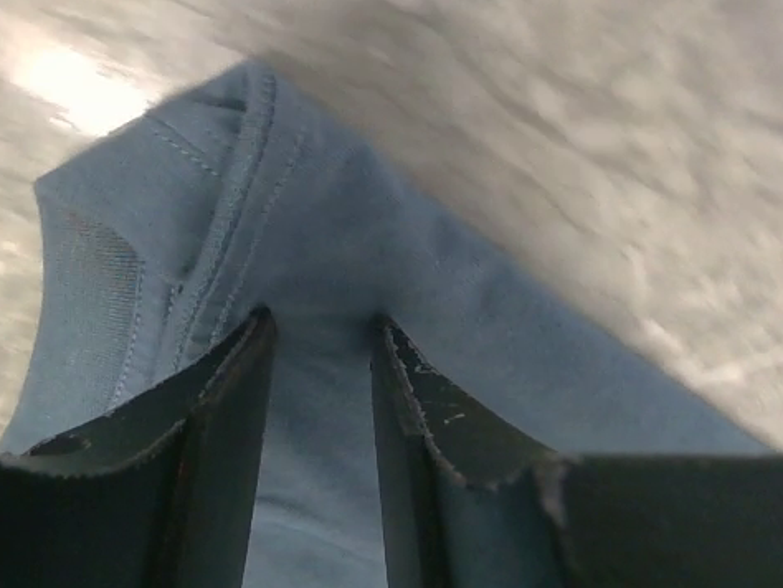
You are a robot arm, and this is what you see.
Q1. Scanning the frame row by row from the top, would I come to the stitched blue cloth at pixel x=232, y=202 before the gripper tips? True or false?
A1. True

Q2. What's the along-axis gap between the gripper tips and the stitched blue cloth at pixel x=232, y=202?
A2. 15 mm

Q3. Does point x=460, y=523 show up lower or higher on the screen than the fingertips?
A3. Lower

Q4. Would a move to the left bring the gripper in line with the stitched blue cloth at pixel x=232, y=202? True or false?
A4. True

